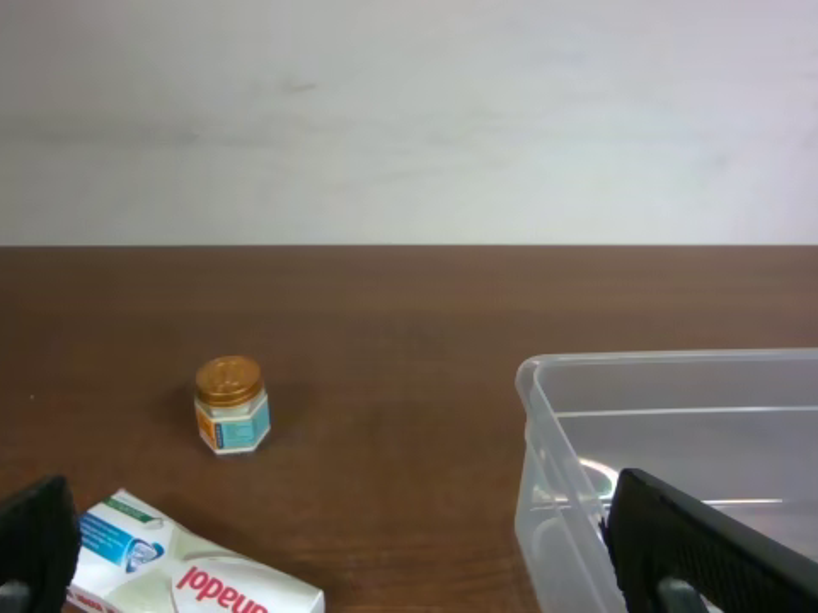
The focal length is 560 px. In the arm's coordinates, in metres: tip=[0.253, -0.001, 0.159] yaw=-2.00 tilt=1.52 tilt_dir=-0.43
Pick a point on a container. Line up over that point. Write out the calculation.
Container: at (757, 426)
Going straight down, the gripper lands: below the picture
Error right in the picture ~ 0.218 m
Error up in the picture ~ 0.156 m
Picture right, in the arm's axes = (cos(yaw), sin(yaw)) = (cos(-2.00), sin(-2.00)) = (-0.416, -0.909)
Picture up, in the arm's axes = (-sin(yaw), cos(yaw)) = (0.909, -0.416)
Move = error right * picture right + error up * picture up = 0.218 * (-0.416, -0.909) + 0.156 * (0.909, -0.416) = (0.051, -0.263) m
Goal = tip + move = (0.253, -0.001) + (0.051, -0.263) = (0.304, -0.264) m
Distance to move = sqrt(0.051**2 + (-0.263)**2) = 0.268 m
Already lined up (within 0.02 m)? 0.268 >= 0.02, so no
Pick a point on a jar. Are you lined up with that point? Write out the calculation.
Jar: at (230, 390)
Going straight down, the gripper lands: below the picture
Error right in the picture ~ -0.067 m
Error up in the picture ~ 0.194 m
Picture right, in the arm's axes = (cos(yaw), sin(yaw)) = (cos(-2.00), sin(-2.00)) = (-0.416, -0.909)
Picture up, in the arm's axes = (-sin(yaw), cos(yaw)) = (0.909, -0.416)
Move = error right * picture right + error up * picture up = -0.067 * (-0.416, -0.909) + 0.194 * (0.909, -0.416) = (0.204, -0.020) m
Goal = tip + move = (0.253, -0.001) + (0.204, -0.020) = (0.457, -0.021) m
Distance to move = sqrt(0.204**2 + (-0.020)**2) = 0.205 m
Lined up (within 0.02 m)? 0.205 >= 0.02, so no
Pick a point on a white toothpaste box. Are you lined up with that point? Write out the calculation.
White toothpaste box: at (154, 569)
Going straight down, the gripper lands: below the picture
Error right in the picture ~ -0.082 m
Error up in the picture ~ 0.087 m
Picture right, in the arm's axes = (cos(yaw), sin(yaw)) = (cos(-2.00), sin(-2.00)) = (-0.416, -0.909)
Picture up, in the arm's axes = (-sin(yaw), cos(yaw)) = (0.909, -0.416)
Move = error right * picture right + error up * picture up = -0.082 * (-0.416, -0.909) + 0.087 * (0.909, -0.416) = (0.113, 0.038) m
Goal = tip + move = (0.253, -0.001) + (0.113, 0.038) = (0.366, 0.037) m
Distance to move = sqrt(0.113**2 + 0.038**2) = 0.119 m
Lined up (within 0.02 m)? 0.119 >= 0.02, so no
